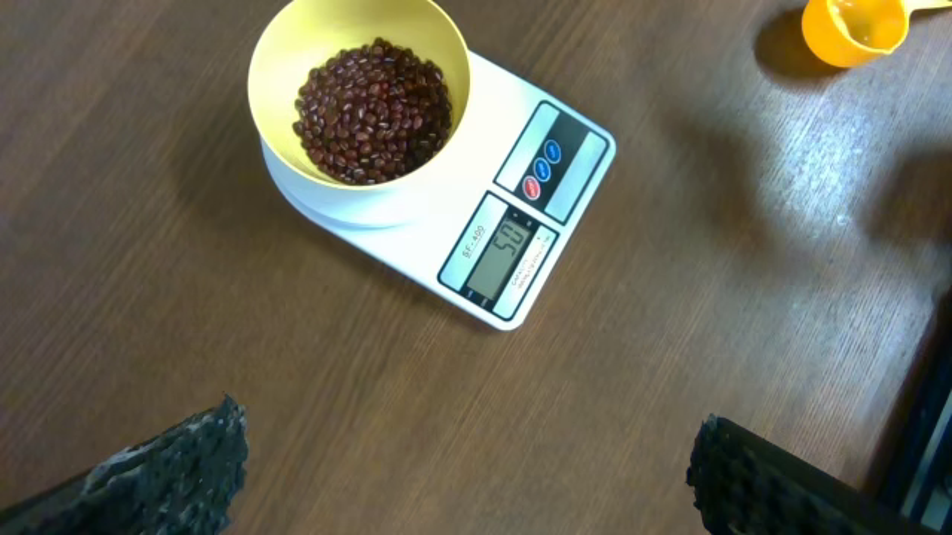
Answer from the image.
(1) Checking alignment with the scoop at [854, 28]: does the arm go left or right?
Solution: Right
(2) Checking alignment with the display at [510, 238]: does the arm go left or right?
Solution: Right
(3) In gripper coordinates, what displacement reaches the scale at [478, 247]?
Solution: Right by 0.1 cm / down by 5.2 cm / forward by 21.4 cm
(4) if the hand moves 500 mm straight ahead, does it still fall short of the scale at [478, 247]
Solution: No
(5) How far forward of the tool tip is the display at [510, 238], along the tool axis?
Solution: Approximately 22.0 cm
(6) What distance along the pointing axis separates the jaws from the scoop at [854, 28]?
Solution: Approximately 31.9 cm
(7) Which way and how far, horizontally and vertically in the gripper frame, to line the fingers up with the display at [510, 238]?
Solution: Right by 2.2 cm / down by 4.9 cm
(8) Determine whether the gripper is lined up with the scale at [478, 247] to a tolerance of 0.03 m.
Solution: No
